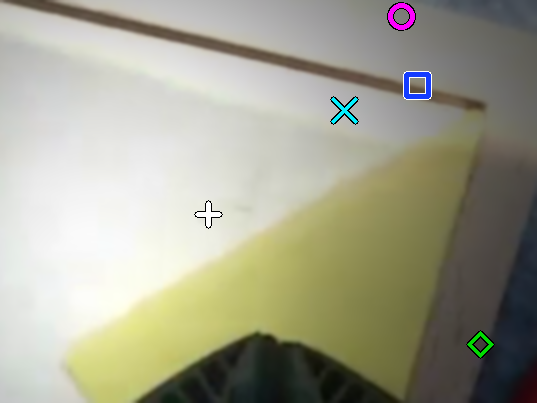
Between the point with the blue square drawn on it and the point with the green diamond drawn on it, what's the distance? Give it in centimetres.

3.7

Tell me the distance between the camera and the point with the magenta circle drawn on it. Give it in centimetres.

10.6

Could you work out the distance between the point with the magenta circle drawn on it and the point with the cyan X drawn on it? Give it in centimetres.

1.6

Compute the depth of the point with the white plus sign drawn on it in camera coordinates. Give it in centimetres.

12.3

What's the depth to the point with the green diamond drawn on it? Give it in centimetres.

11.7

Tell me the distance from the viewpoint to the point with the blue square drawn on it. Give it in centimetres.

10.8

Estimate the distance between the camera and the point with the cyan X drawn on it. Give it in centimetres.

11.6

